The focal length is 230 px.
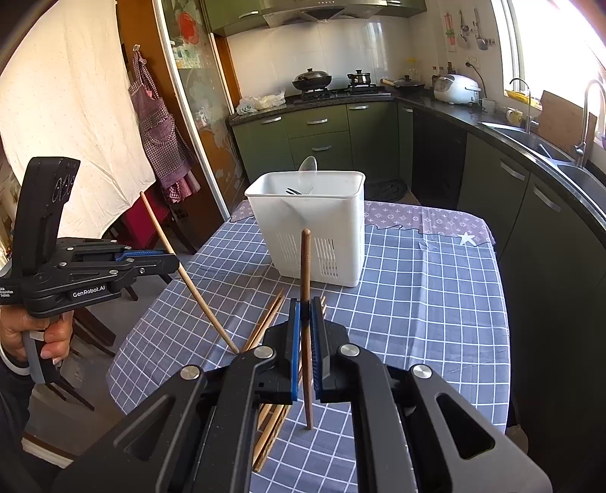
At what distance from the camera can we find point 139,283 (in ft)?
5.218

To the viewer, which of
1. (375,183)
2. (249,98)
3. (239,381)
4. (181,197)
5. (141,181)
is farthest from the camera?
(375,183)

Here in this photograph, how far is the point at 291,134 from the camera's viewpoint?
162.0 cm

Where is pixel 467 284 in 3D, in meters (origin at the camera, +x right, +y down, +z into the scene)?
(0.257, 0.054, 0.292)

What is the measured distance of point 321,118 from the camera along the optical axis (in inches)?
60.17

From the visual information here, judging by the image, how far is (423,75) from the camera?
1.357 meters

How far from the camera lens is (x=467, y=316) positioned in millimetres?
257

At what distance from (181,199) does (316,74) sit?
1364 mm

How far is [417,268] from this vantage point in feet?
1.109

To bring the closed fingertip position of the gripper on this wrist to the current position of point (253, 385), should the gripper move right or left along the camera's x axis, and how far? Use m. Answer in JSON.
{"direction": "left", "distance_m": 0.017}

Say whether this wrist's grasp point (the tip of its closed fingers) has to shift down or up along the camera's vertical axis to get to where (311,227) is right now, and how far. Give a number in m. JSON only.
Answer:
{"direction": "up", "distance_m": 0.064}

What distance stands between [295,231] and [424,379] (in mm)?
250

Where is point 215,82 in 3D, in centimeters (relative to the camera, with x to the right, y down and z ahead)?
(-64.6, -127.3, 134.6)

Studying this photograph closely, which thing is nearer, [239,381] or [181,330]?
[239,381]

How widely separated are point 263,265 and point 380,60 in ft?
7.369

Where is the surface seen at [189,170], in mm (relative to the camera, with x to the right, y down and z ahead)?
(-665, -478, 1225)

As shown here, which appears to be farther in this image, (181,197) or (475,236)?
(181,197)

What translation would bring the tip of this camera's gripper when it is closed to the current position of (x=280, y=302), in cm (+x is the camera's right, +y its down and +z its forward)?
(-3.1, 4.1, 21.6)

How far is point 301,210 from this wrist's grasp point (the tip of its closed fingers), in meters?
0.160

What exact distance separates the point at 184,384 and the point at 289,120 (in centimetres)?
179.4

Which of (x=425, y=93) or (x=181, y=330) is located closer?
(x=181, y=330)

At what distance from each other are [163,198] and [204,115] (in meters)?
0.622

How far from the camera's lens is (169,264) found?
7.49 inches

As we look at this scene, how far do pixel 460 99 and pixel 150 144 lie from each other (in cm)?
188.8

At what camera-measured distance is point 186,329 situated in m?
0.338

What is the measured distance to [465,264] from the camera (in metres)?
0.322

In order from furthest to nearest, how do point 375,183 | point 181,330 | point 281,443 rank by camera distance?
point 375,183, point 181,330, point 281,443
